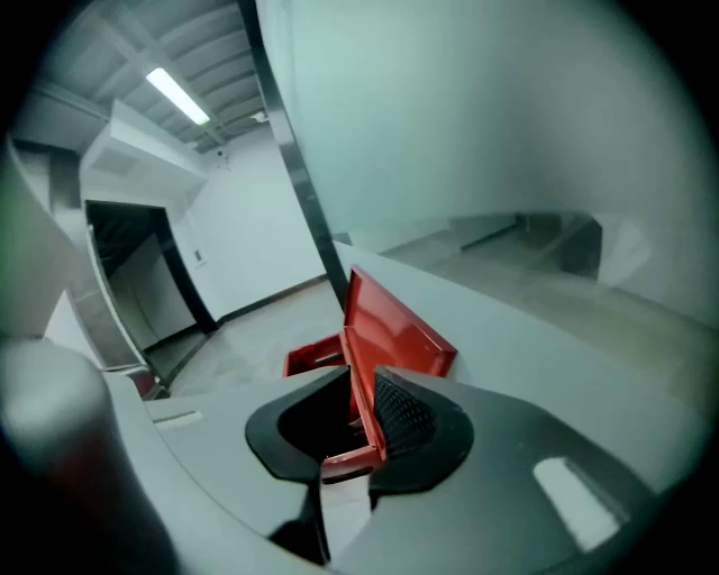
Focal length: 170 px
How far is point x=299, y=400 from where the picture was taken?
About 6cm.
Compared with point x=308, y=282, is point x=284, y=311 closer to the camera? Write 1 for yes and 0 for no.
1
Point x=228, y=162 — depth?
About 217cm.
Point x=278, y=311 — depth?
About 260cm.
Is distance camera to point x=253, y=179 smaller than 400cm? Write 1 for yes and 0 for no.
1
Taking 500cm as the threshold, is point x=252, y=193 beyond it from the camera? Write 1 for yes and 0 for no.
0
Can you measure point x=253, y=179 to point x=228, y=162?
About 64cm.
